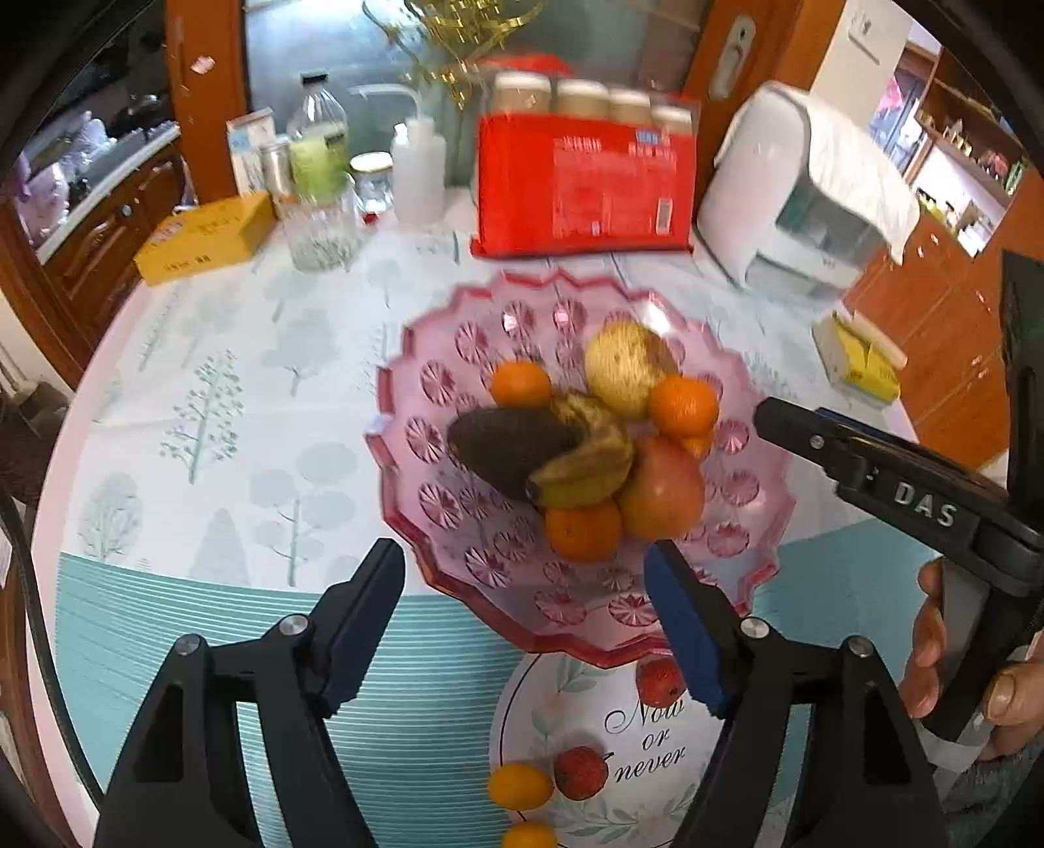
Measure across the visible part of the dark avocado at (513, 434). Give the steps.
Physical size ≈ 5.3 cm
Edge pixels: (477, 475), (536, 409)
Size in pixels = √((536 - 477)² + (475 - 409)²) = 89 px
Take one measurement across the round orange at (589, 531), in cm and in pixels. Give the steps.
Physical size ≈ 4.4 cm
Edge pixels: (548, 539), (622, 526)
Size in pixels = √((622 - 548)² + (539 - 526)²) = 75 px
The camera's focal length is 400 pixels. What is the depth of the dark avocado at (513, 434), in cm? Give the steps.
Distance = focal length × physical size / size in pixels = 400 × 5.3 / 89 = 23.8 cm
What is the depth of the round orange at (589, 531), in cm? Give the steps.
Distance = focal length × physical size / size in pixels = 400 × 4.4 / 75 = 23.5 cm
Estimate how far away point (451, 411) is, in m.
0.26
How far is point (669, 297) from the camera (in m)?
0.42
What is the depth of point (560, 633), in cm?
17.1
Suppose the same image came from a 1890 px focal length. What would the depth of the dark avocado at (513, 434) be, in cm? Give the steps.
Distance = focal length × physical size / size in pixels = 1890 × 5.3 / 89 = 112.6 cm
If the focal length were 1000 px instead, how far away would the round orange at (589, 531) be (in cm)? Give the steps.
Distance = focal length × physical size / size in pixels = 1000 × 4.4 / 75 = 58.7 cm
